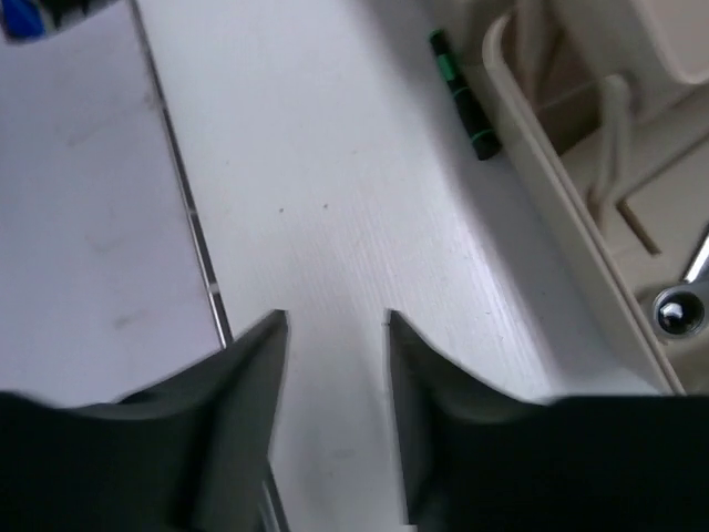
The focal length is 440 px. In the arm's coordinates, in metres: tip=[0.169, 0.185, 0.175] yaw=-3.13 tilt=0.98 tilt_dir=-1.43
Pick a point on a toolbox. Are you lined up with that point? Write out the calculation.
Toolbox: pixel (554, 177)
Spot straight below the gripper: (389, 314)
Error right in the picture ≈ 0.086 m
Error up in the picture ≈ 0.062 m
Picture right, in the arm's axes = (cos(yaw), sin(yaw)) = (cos(-3.13), sin(-3.13)) = (-1.000, -0.012)
Picture up, in the arm's axes = (-sin(yaw), cos(yaw)) = (0.012, -1.000)
Move = error right × picture right + error up × picture up = 0.086 × (-1.000, -0.012) + 0.062 × (0.012, -1.000) = (-0.085, -0.063) m
Target = tip + move = (0.169, 0.185) + (-0.085, -0.063) = (0.084, 0.122) m
Distance to move = √((-0.085)² + (-0.063)²) = 0.106 m
Lined up (within 0.02 m)? 0.106 ≥ 0.02, so no
